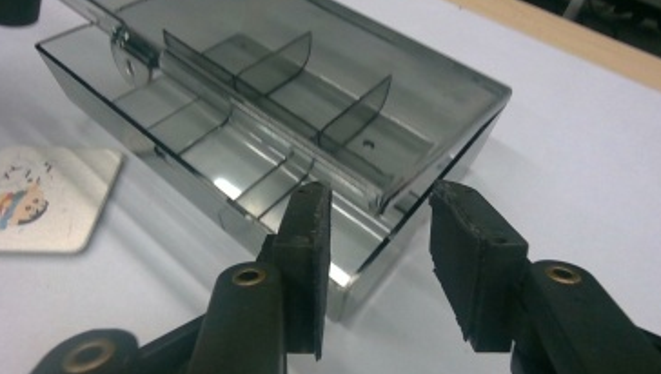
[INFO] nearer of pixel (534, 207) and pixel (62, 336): Pixel (62, 336).
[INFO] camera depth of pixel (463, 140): 17 cm.
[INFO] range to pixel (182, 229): 18 cm.
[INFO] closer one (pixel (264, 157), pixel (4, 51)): Pixel (264, 157).
